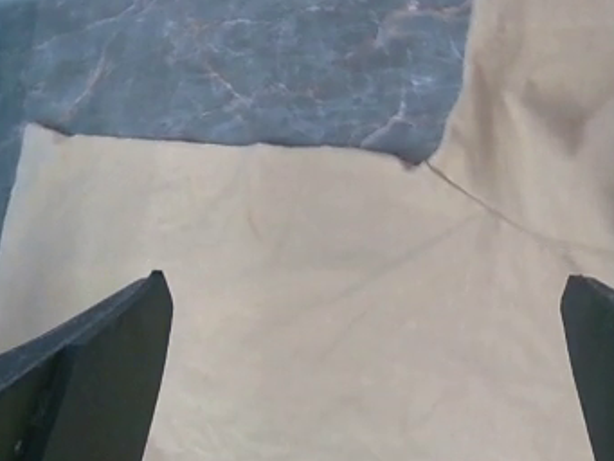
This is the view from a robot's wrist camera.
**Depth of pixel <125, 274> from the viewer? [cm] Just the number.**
52.3

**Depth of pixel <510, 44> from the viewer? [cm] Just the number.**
36.3

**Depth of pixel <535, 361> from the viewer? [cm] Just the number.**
33.8

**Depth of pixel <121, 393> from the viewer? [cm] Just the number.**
12.6

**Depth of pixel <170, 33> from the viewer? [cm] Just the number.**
52.8

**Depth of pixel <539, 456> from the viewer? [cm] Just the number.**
33.3

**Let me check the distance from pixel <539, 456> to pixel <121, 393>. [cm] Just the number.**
26.4

